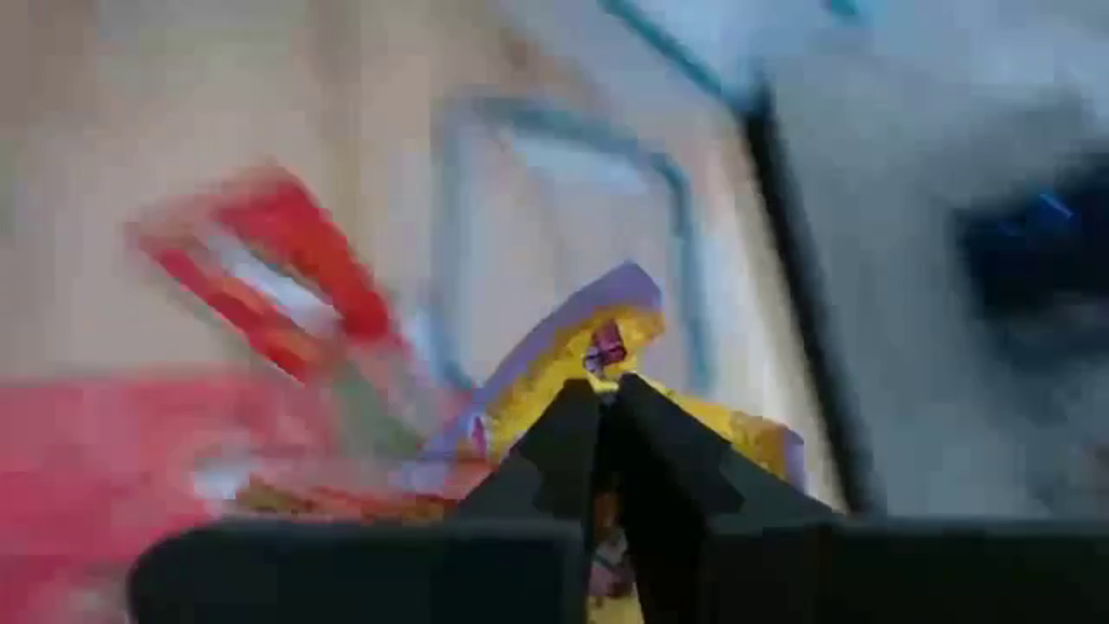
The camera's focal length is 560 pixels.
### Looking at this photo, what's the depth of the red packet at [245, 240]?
22.5 cm.

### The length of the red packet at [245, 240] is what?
8.9 cm.

